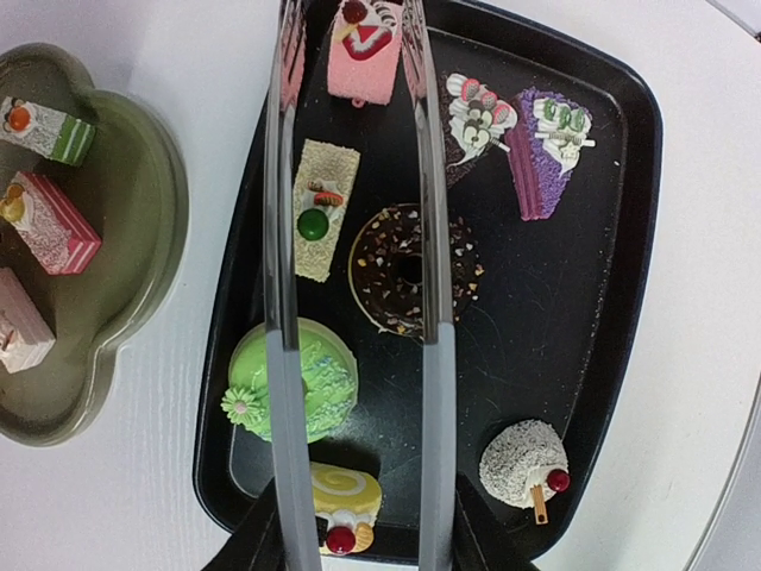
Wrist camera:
Would a small rightward shift of the gripper, as seen by the wrist camera, take it away from or toward the pink cake at (60, 237)? Away from
Which way should the black tray at (545, 338) be pushed to move it toward the nearest side edge of the photo, right or left? Right
Should someone behind the camera, looking the same way, grab the pink cake at (60, 237) with their right or left hand to avoid reaching across their body? Left
If the photo were mistakenly rotated 180 degrees and then flipped top-to-bottom, which side of centre would the black tray at (545, 338) be on, left or right? Left
